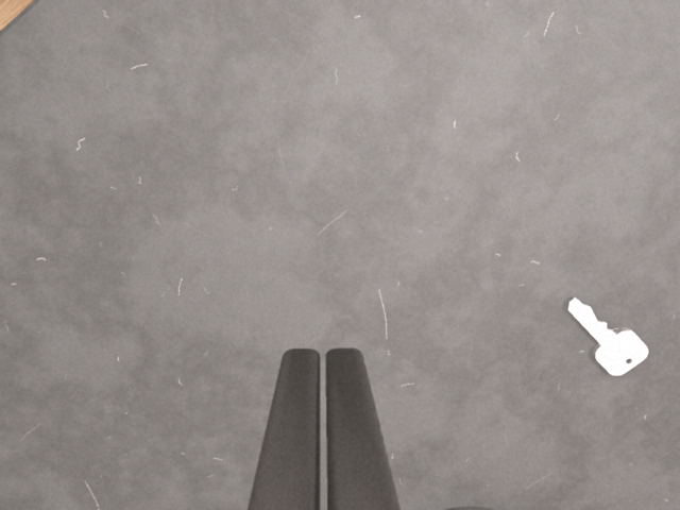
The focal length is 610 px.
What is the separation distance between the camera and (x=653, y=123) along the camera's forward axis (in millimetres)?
263

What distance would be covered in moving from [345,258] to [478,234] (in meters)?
0.062

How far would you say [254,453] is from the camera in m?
0.332

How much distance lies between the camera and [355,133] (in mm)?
260

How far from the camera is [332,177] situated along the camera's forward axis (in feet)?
0.880

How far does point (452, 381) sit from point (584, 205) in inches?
4.33

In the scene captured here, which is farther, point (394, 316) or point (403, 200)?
point (394, 316)

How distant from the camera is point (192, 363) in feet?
1.006

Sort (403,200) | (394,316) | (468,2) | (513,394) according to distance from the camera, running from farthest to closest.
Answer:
1. (513,394)
2. (394,316)
3. (403,200)
4. (468,2)

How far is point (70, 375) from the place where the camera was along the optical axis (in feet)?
1.008

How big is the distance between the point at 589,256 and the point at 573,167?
0.046 m

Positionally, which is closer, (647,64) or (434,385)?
(647,64)

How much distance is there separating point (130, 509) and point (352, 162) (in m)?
0.237

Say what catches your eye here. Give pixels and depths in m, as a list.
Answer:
- key [610,341]: 0.305 m

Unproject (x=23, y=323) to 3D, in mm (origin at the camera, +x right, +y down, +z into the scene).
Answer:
(-152, 33, 294)

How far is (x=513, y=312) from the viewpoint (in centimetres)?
30.0

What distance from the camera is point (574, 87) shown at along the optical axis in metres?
0.255

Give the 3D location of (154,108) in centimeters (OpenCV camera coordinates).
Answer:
(-7.7, -6.1, 25.4)
